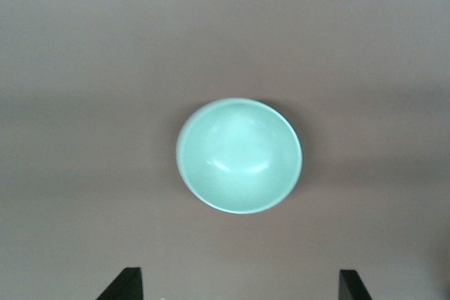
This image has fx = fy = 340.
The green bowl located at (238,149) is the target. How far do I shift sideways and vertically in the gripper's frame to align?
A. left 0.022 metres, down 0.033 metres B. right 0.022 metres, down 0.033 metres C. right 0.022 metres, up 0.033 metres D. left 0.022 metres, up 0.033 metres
D

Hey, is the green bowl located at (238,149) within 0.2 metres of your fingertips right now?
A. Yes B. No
B

